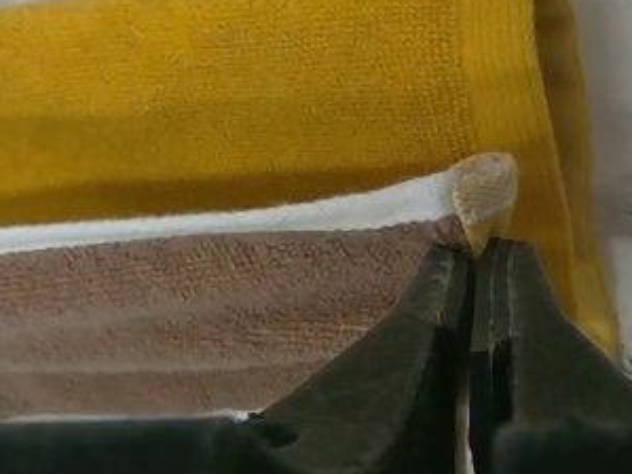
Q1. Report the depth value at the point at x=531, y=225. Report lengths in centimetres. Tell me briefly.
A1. 16.1 centimeters.

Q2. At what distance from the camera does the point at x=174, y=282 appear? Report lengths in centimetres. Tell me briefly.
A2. 16.8 centimeters from the camera.

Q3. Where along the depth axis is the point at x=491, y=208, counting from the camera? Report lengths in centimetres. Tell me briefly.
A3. It's about 14.9 centimeters away.

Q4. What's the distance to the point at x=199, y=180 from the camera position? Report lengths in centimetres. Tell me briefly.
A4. Its depth is about 19.2 centimeters.

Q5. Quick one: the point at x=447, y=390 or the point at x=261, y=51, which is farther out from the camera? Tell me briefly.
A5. The point at x=261, y=51 is more distant.

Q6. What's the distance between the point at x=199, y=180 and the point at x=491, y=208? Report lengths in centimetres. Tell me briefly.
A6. Approximately 6.7 centimeters.

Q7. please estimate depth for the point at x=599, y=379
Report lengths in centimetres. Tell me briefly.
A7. 8.5 centimeters.

